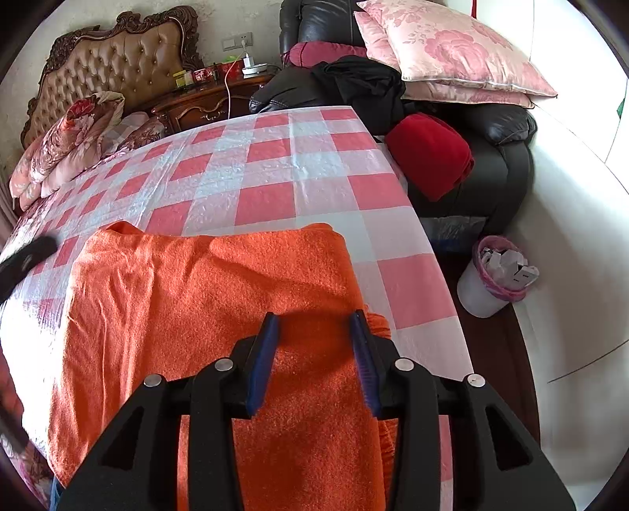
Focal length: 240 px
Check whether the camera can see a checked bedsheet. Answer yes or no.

yes

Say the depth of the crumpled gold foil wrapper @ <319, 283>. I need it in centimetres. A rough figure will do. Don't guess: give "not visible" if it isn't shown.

not visible

